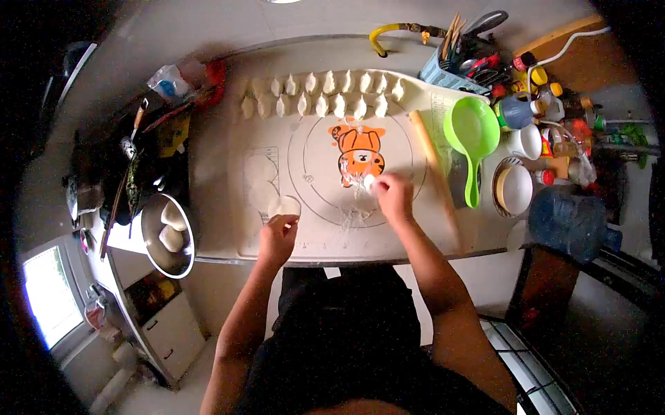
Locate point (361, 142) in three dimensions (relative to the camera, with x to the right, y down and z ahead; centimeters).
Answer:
(4.6, -16.6, 49.1)

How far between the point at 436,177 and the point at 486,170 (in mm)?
174

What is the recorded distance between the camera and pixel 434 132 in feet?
1.56

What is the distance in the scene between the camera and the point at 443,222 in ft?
1.65

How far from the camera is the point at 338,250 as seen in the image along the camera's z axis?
0.53 m

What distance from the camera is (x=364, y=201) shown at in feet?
1.69

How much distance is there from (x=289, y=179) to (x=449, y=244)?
0.45 meters

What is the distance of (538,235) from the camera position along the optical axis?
496 mm

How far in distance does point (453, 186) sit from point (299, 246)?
1.426 ft

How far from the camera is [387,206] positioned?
42.0cm

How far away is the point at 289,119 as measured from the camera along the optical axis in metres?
0.47

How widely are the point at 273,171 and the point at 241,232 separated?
189 mm

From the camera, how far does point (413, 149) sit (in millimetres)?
488

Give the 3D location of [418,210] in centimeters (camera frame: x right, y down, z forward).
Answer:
(19.1, -0.2, 51.1)

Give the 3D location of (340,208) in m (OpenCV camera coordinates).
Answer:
(-0.006, -0.007, 0.517)

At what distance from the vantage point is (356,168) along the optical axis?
501mm

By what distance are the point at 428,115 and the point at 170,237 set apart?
2.594 feet
